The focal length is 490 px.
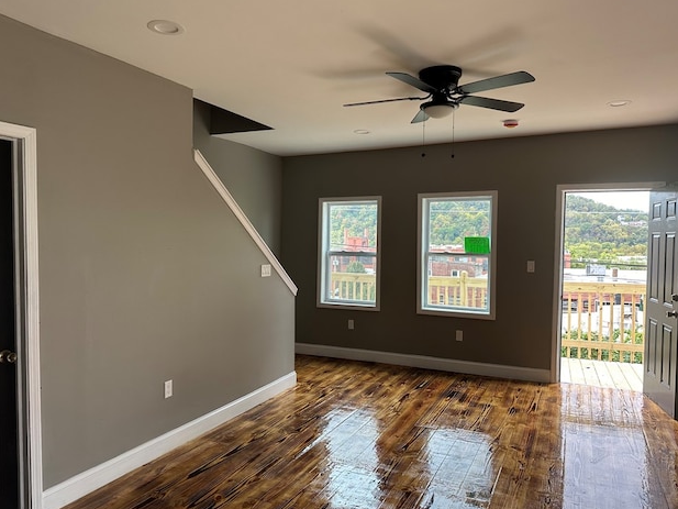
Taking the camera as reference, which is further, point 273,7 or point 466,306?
point 466,306

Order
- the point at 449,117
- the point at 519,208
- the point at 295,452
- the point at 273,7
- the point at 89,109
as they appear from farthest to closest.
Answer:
the point at 519,208 > the point at 449,117 > the point at 295,452 > the point at 89,109 > the point at 273,7

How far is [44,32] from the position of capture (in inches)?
101

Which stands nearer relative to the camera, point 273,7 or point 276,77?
point 273,7

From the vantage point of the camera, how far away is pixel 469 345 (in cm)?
551

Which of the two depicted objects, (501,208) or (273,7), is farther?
(501,208)

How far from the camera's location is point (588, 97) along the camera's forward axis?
12.0 ft

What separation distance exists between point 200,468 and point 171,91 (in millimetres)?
2527

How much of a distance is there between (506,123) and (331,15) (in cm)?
269

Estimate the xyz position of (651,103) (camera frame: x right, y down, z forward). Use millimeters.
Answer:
(2439, -1177, 3835)

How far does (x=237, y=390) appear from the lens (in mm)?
4154

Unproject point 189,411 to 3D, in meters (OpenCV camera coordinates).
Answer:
(-1.10, 1.15, 3.63)

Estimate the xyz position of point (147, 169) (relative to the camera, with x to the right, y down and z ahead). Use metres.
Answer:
(-1.25, -0.55, 3.21)

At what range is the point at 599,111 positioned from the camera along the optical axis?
408 cm

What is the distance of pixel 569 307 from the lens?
21.0 ft

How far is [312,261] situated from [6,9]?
173 inches

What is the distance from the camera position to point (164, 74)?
3.26m

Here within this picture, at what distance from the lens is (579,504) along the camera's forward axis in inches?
108

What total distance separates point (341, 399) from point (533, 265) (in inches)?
96.0

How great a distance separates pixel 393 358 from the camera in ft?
19.3

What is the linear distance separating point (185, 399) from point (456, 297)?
3.27 metres

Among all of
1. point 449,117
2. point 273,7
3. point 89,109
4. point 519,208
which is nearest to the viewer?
point 273,7

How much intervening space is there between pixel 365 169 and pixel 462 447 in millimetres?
3524
